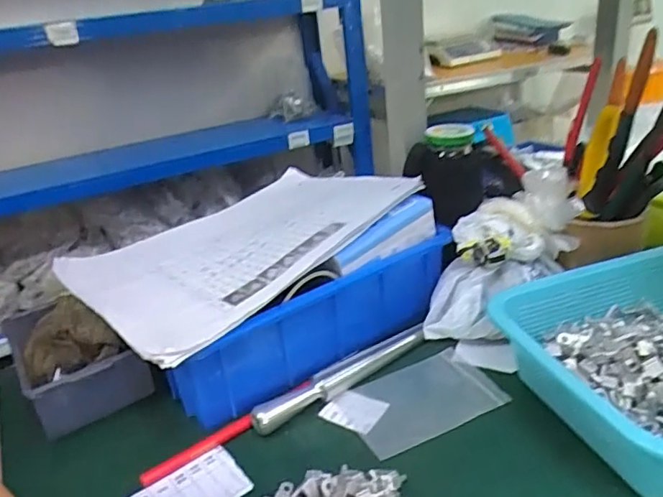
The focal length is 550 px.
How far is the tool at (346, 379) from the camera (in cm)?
46.1
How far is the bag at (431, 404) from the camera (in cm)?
44.5
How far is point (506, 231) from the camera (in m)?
0.47
